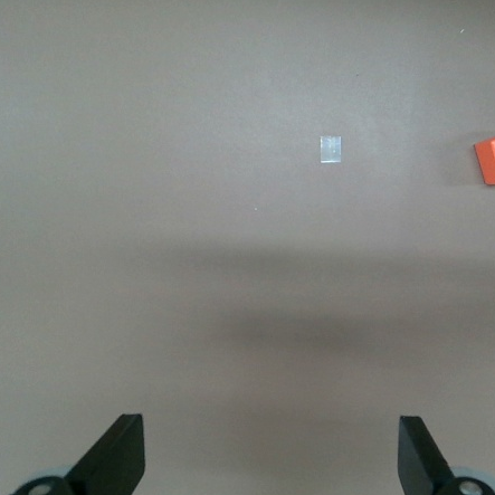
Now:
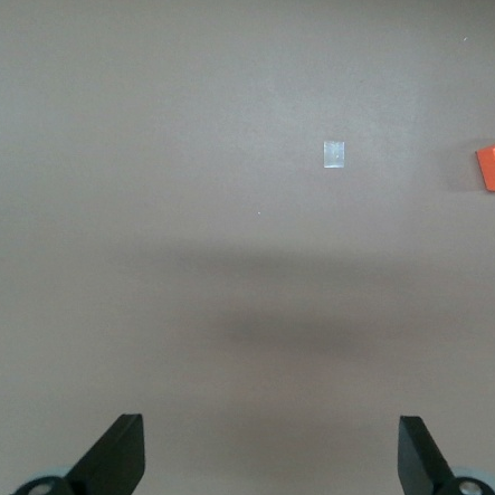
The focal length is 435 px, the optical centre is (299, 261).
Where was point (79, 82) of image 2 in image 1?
[74, 79]
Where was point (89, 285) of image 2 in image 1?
[87, 283]
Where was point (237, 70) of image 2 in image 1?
[232, 66]
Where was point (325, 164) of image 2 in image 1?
[322, 159]
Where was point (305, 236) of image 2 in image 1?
[302, 232]
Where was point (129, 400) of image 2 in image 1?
[130, 400]
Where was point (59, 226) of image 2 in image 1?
[56, 224]
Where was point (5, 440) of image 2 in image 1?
[5, 439]
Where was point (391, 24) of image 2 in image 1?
[387, 16]
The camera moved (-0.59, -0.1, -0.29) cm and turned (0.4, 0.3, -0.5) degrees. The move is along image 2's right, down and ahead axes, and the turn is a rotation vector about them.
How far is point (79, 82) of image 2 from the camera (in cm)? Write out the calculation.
Match in image 1: (74, 79)
Lens distortion: small
Without the rotation = (74, 79) rotated by (-0.4, -0.3, 0.5) degrees = (73, 80)
Parallax in x = 73 - 79 = -6 px, too small to triangulate
Depth: about 49.5 cm
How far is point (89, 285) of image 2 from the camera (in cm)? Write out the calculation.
Match in image 1: (87, 283)
Lens distortion: small
Without the rotation = (87, 283) rotated by (-0.4, -0.3, 0.5) degrees = (84, 284)
Parallax in x = 84 - 89 = -5 px, too small to triangulate
Depth: about 54.3 cm
